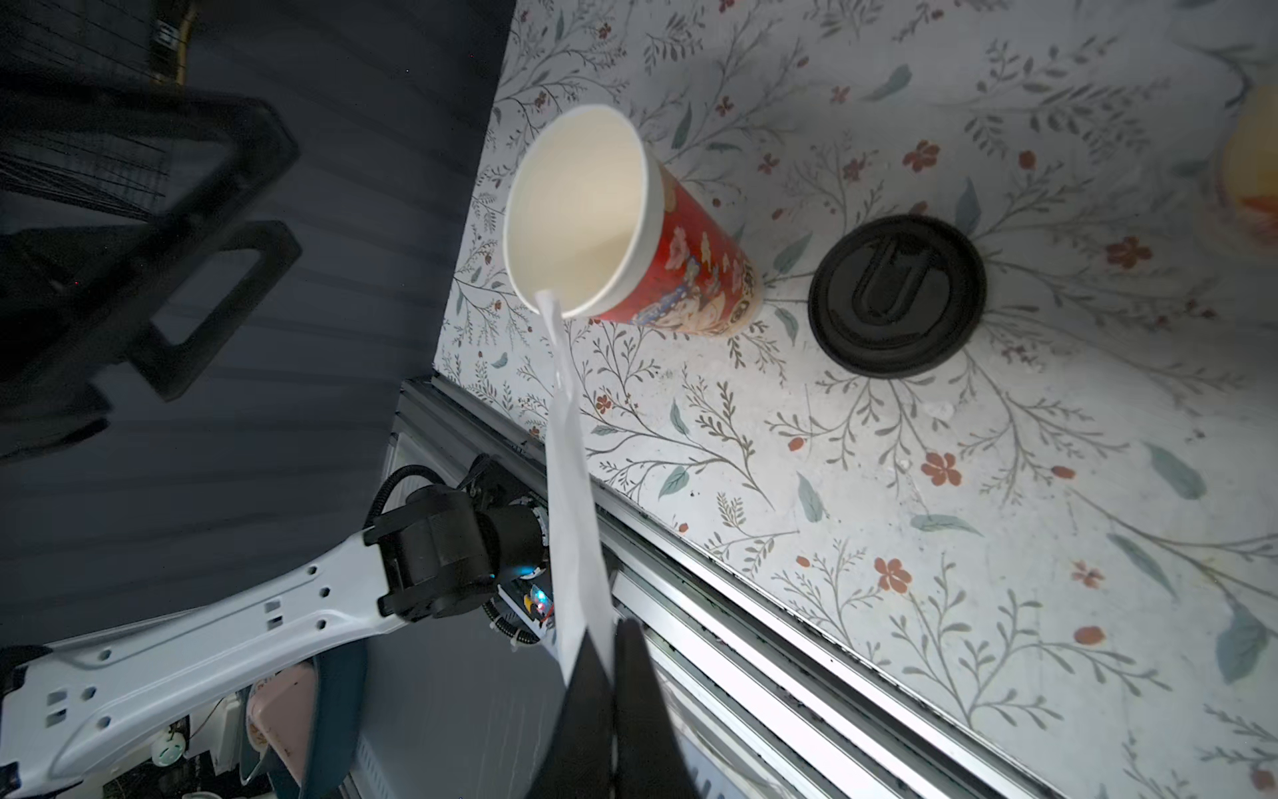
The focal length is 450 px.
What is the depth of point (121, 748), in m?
0.25
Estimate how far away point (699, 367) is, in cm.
34.6
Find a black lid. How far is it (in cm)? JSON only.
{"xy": [898, 284], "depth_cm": 25.3}
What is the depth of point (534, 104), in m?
0.48
